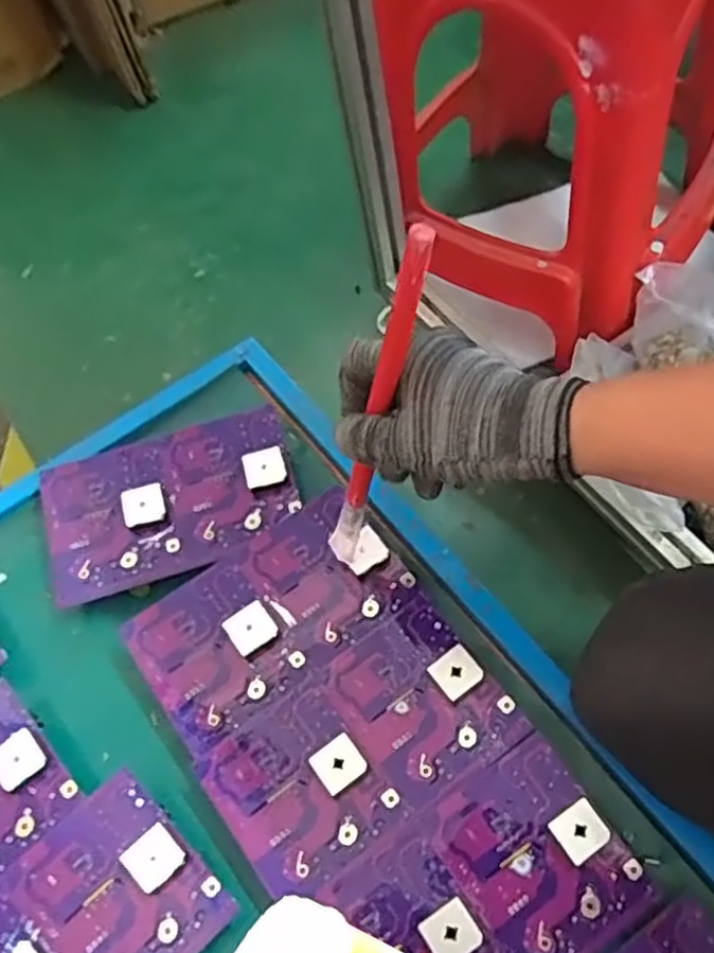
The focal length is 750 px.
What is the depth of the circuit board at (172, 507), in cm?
59.6
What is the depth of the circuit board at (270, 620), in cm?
54.9
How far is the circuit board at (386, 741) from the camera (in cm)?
50.2
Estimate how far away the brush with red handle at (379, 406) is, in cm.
43.3
